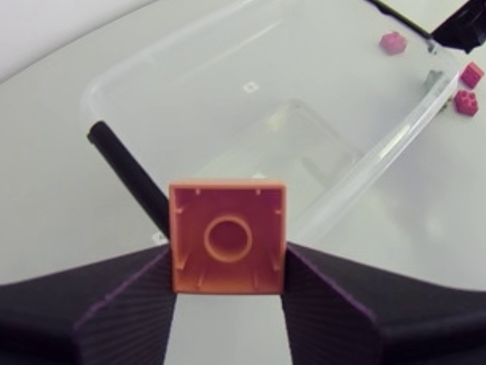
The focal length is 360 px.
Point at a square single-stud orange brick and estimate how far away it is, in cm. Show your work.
Location: (227, 212)
Opposite edges: (227, 180), (227, 294)
Apparent span = 294 − 180 = 114 px
True span ≈ 3.2 cm
Depth = focal length × true span ÷ apparent span = 360 × 3.2 ÷ 114 = 10.1 cm
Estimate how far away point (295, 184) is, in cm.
41.0
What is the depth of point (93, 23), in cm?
56.5
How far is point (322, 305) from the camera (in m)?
0.066
